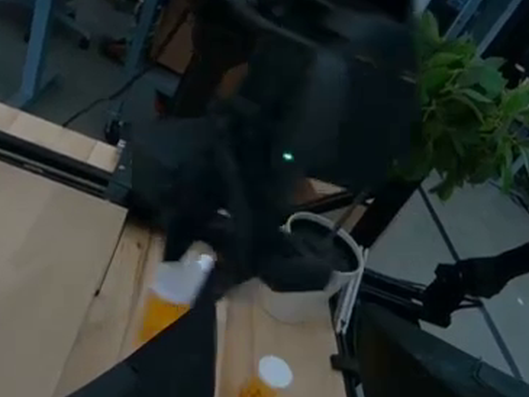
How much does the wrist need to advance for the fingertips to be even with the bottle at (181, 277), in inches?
9.3 in or so.

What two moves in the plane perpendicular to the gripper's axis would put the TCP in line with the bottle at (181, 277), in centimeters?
The gripper should go 6.4 cm left and 9.0 cm down.

